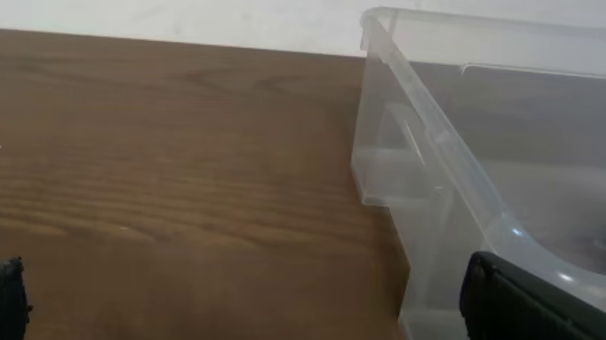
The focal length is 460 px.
Is the container at x=518, y=156 sitting left or right of the fingertips?
1) right 2) left
Answer: 1
How far ahead of the fingertips, in the direction they point, is the container at x=518, y=156?
1) 621 mm 2) 290 mm
Answer: 2
